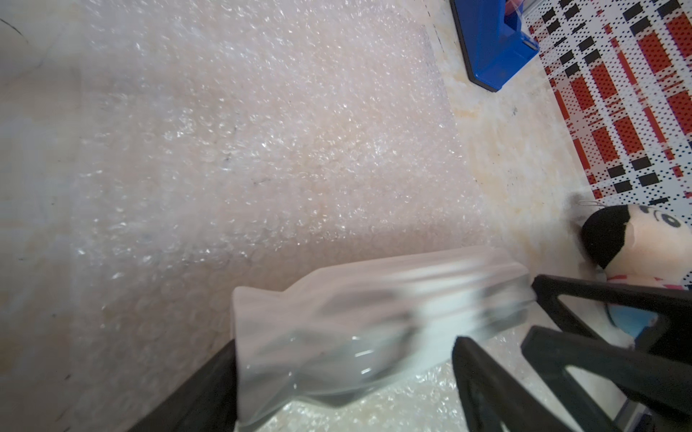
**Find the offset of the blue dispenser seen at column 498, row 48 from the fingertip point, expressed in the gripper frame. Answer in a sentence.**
For the jaws to reach the blue dispenser seen at column 498, row 48, they need to travel 18.7 centimeters right, 12.4 centimeters up and 29.5 centimeters forward.

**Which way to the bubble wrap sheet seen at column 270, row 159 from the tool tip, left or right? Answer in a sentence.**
Relative to my fingers, the bubble wrap sheet seen at column 270, row 159 is on my left.

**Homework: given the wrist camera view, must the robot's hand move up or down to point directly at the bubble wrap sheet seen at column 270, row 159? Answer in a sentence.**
To point right at the bubble wrap sheet seen at column 270, row 159, the image-frame shift for the gripper is up.

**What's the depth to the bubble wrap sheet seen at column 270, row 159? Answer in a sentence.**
Seen from the camera, the bubble wrap sheet seen at column 270, row 159 lies at a depth of 16.1 centimeters.

